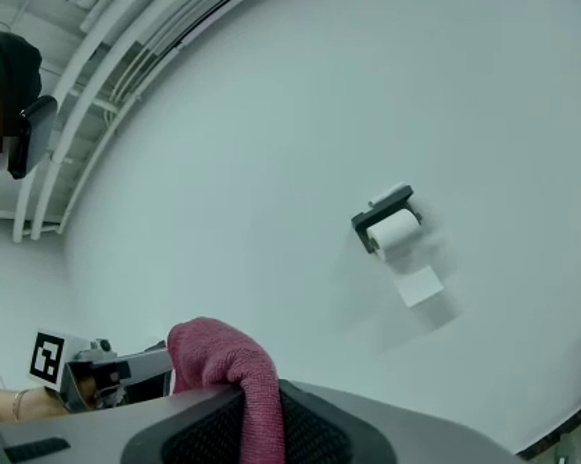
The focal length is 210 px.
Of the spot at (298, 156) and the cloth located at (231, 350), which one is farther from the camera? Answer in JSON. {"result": "spot at (298, 156)"}
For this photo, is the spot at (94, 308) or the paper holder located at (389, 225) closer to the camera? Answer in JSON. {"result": "paper holder located at (389, 225)"}
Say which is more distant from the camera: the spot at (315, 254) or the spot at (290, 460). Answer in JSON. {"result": "spot at (315, 254)"}
